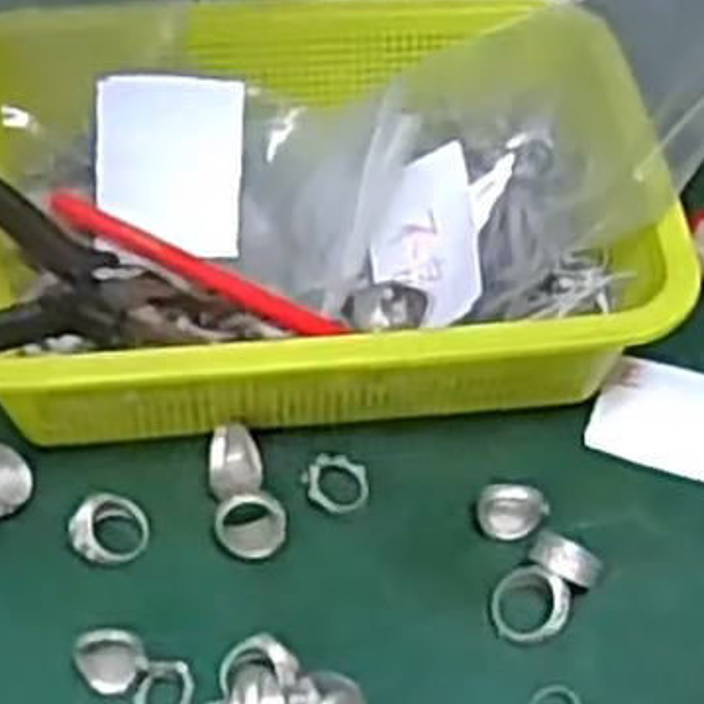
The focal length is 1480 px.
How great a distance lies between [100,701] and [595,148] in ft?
0.939

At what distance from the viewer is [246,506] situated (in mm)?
507

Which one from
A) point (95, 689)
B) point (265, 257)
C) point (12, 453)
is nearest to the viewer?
point (95, 689)

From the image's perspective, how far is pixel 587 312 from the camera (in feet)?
1.739

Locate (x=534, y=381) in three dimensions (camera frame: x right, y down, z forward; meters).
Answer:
(0.067, 0.011, 0.538)

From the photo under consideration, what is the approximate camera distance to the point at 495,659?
489mm

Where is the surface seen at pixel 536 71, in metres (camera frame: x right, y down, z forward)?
(0.075, -0.114, 0.609)

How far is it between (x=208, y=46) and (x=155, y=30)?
22mm

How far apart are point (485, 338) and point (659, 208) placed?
0.260 ft

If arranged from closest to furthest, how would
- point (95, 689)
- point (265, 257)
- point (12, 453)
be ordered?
point (95, 689), point (12, 453), point (265, 257)

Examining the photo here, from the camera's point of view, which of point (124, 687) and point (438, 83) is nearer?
point (124, 687)

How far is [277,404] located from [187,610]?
8.3cm

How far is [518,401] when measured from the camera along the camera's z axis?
54.5 centimetres

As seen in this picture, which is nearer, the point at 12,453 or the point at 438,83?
the point at 12,453

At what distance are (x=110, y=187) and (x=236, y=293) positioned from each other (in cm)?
8.3

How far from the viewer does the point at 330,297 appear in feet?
1.776

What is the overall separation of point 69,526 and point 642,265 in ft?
0.736

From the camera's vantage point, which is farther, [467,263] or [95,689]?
[467,263]

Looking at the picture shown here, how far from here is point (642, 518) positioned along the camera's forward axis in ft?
1.733

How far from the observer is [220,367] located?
1.699 ft

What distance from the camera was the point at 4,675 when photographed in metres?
0.484

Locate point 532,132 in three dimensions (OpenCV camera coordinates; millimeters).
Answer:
(72, -88, 596)

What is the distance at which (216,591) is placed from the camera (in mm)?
505
